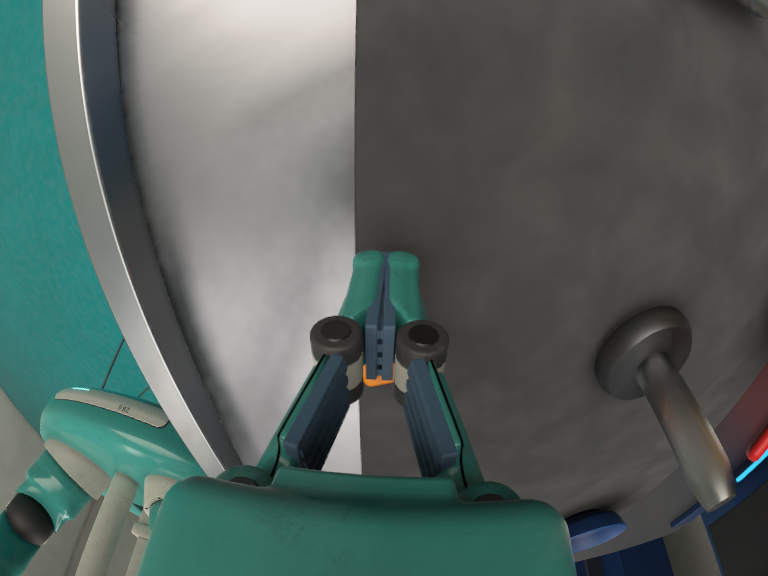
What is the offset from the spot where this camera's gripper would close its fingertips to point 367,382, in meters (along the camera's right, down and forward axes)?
(-0.008, 0.043, 0.041)

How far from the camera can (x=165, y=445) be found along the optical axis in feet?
1.465

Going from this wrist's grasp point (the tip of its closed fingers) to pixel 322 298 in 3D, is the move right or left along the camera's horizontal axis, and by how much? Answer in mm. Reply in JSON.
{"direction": "left", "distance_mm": 30}

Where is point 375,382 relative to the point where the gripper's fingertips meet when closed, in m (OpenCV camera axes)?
(-0.004, 0.043, 0.040)

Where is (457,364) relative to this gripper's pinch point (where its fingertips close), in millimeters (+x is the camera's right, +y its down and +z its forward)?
(40, 38, 57)

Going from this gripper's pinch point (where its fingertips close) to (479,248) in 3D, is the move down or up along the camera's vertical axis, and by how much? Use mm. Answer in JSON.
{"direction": "up", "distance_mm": 20}

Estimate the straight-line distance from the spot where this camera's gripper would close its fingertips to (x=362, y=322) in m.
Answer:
0.026

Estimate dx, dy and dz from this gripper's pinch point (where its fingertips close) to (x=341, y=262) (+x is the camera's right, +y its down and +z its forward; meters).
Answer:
(-0.019, -0.015, 0.030)

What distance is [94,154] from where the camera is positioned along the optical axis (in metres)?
0.110

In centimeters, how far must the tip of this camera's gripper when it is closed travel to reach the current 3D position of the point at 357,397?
4.0

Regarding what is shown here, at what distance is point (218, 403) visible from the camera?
233 mm

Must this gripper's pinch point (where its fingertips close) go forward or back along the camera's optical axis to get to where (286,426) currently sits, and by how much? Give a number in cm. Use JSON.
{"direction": "back", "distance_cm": 6.0}

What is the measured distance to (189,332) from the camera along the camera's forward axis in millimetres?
195

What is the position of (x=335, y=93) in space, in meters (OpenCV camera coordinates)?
(-0.018, -0.073, 0.124)

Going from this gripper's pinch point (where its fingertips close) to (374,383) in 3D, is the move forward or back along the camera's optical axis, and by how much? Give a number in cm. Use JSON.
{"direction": "forward", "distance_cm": 4.1}

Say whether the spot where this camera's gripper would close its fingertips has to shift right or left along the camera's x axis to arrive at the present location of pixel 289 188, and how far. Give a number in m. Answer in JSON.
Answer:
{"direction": "left", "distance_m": 0.039}

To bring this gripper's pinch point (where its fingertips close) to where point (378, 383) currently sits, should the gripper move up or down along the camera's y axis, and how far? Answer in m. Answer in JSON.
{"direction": "down", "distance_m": 0.043}
